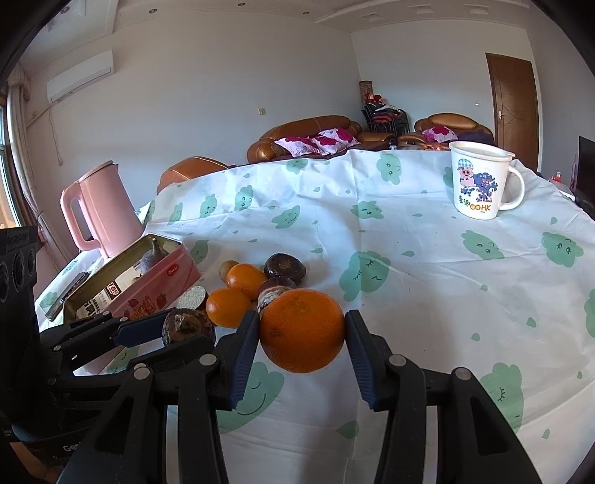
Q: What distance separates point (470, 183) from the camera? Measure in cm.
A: About 23.5 centimeters.
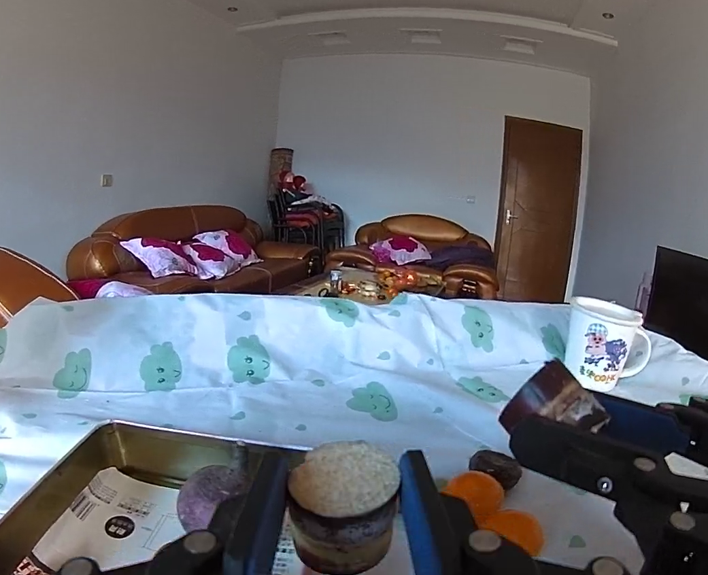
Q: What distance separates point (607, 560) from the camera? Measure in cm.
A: About 5.8 centimeters.
